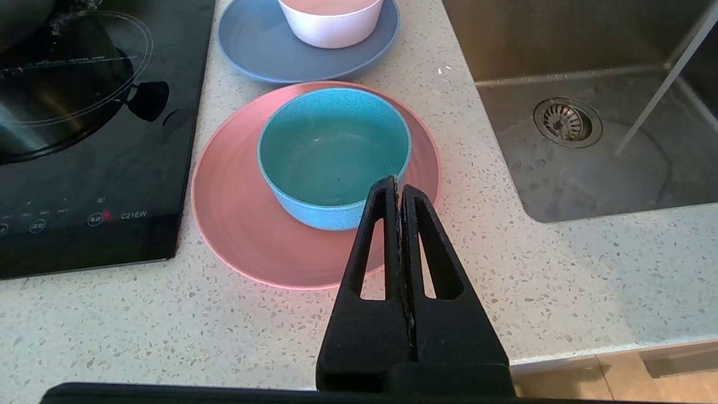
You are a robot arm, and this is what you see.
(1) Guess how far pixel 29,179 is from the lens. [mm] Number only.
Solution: 325
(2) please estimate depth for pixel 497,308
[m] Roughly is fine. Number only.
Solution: 0.26
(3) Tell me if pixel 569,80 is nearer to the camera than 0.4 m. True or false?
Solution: false
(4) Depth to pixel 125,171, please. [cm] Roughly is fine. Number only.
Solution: 33
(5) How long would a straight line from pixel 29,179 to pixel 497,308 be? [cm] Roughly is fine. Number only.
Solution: 41
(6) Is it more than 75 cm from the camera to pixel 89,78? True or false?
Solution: false
